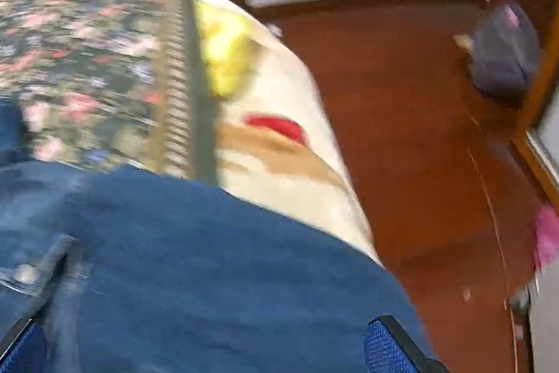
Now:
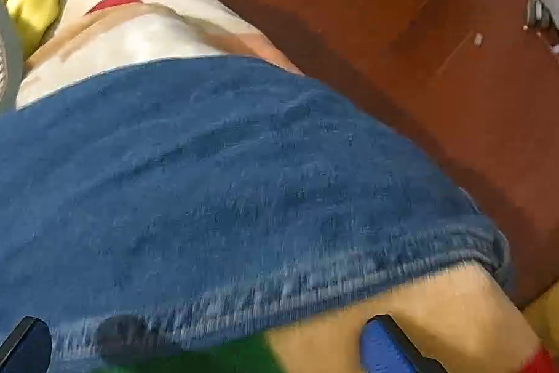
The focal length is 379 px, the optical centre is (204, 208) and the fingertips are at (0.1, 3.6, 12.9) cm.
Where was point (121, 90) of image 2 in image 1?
[337, 257]
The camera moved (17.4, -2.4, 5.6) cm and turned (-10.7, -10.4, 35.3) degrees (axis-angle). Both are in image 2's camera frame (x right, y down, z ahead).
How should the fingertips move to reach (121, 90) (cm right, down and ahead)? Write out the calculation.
In image 1: (337, 257)
Lens distortion: small
Without the rotation = (337, 257) rotated by (10.7, 10.4, -35.3) degrees = (401, 75)
Shift in x = 401 - 121 = 280 px
Pixels from centre = 401 - 204 = 197 px
Depth = (focal length * move right - pixels from centre * move ahead) / shift = (379 * 17.4 - 197 * 5.6) / 280 = (6594.6 - 1103.2) / 280 = 5491.4 / 280 = 19.6 cm
Right of the camera ≈ -4.5 cm
Down from the camera ≈ -6.5 cm
From the fingertips = (right, down, depth) - fingertips = (-4.5, -6.5, 19.6) - (0.1, 3.6, 12.9) = (-4.6, -10.1, 6.7) cm
Between the fingers? no
